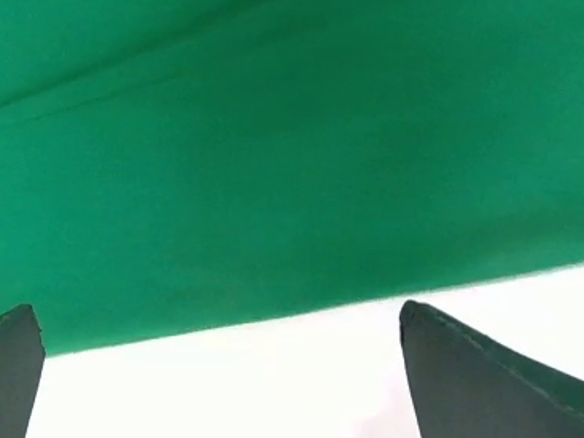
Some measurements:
Question: What margin of depth does the point at <482, 8> have over the point at <522, 437>?
Answer: 0.104 m

Question: Is the camera closer to the point at <18, 121> than to the point at <497, 31>? Yes or no?
Answer: No

Question: Depth reading at the point at <155, 19>?
Answer: 0.214 m

Question: depth of the point at <144, 94>
Answer: 0.225 m

